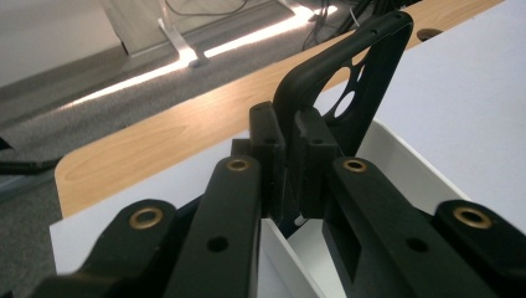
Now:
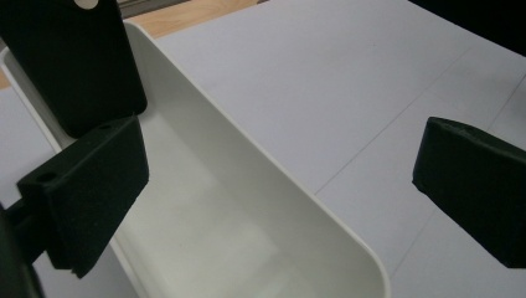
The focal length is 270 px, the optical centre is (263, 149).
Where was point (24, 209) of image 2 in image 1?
on the gripper
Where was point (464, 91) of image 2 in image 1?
out of view
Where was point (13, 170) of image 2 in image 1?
hidden
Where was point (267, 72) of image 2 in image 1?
[470, 141]
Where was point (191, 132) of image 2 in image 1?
hidden
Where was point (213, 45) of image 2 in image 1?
[390, 100]
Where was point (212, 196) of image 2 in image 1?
out of view
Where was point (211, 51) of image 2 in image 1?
[390, 109]
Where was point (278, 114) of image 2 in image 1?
[507, 212]
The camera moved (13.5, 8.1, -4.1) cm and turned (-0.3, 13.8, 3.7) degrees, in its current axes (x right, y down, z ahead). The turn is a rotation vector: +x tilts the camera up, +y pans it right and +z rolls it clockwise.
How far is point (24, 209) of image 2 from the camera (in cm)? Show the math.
In image 1: it moves with the camera, so can't triangulate
Depth ≈ 5.4 cm
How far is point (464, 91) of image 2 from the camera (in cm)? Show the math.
In image 1: out of view, so can't triangulate
Depth ≈ 39.7 cm
